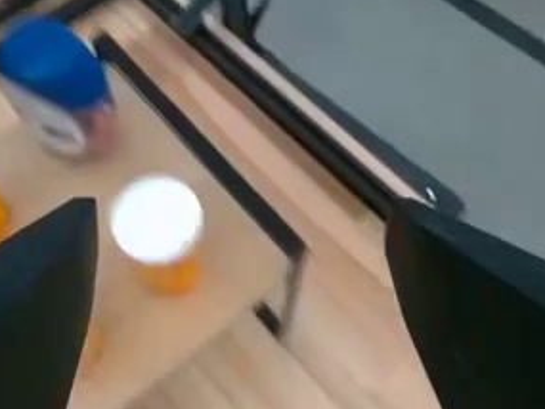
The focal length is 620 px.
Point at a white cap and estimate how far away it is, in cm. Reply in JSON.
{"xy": [153, 209], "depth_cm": 31.3}
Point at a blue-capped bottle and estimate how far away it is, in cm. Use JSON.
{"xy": [56, 88], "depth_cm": 34.0}
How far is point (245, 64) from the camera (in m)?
0.595
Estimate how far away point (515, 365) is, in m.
0.071
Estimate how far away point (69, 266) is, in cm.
8.7
